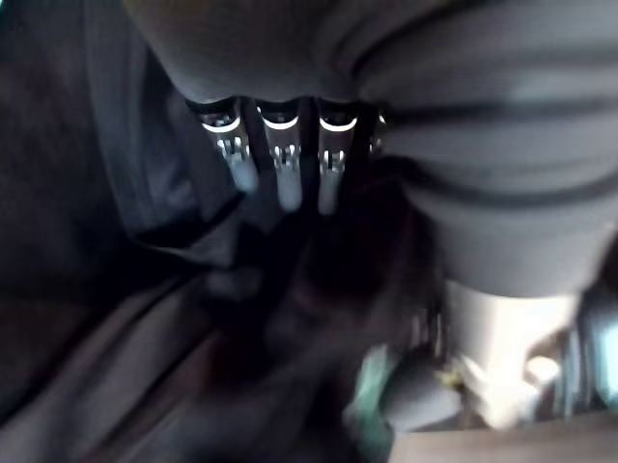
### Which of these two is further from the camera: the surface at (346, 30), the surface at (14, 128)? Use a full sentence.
Of the surface at (346, 30) and the surface at (14, 128), the camera is farther from the surface at (14, 128).

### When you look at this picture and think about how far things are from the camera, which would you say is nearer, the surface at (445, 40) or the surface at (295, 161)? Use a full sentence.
Of the surface at (445, 40) and the surface at (295, 161), the lower depth value goes to the surface at (445, 40).

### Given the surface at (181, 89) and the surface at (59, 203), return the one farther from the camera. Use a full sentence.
Between the surface at (59, 203) and the surface at (181, 89), the one that lies farther from the camera is the surface at (59, 203).

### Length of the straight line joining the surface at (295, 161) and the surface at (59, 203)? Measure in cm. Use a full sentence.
The distance separating the surface at (295, 161) and the surface at (59, 203) is roughly 10.2 cm.

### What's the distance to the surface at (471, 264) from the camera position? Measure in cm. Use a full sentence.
Along the camera's viewing axis, the surface at (471, 264) is 6.4 cm out.

